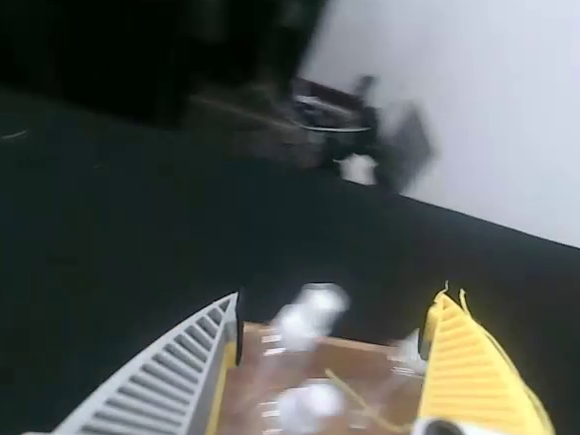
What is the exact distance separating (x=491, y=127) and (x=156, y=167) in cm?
88.7

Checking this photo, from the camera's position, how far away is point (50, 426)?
11.20 inches

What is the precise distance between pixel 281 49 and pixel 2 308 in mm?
1591

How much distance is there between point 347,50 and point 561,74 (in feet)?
3.15

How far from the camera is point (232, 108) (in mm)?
1655

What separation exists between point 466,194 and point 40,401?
40.57 inches

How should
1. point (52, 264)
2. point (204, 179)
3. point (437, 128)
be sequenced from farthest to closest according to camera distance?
point (437, 128)
point (204, 179)
point (52, 264)

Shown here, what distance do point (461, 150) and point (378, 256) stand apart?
791 mm

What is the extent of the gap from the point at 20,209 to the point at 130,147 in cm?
11.7

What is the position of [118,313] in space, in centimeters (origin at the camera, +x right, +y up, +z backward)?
(-12.8, -7.2, -34.1)

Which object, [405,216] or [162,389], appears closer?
[162,389]

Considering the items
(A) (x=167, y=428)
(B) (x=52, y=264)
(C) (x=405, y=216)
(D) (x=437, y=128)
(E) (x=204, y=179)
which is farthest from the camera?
(D) (x=437, y=128)

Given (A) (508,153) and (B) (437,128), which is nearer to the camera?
(A) (508,153)

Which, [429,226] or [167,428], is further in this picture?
[429,226]

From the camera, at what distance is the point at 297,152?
64.21 inches

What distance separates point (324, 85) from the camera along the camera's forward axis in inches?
72.02

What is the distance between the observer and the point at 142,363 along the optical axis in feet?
0.31

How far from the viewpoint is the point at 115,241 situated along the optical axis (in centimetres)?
37.5

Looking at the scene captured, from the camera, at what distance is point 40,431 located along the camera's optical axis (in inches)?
11.05

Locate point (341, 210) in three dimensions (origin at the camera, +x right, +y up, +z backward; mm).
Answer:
(57, 8, -500)

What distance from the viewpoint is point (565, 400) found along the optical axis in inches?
18.09

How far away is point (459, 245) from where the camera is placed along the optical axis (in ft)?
1.76

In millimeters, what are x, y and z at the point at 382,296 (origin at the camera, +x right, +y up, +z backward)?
(92, -79, -450)
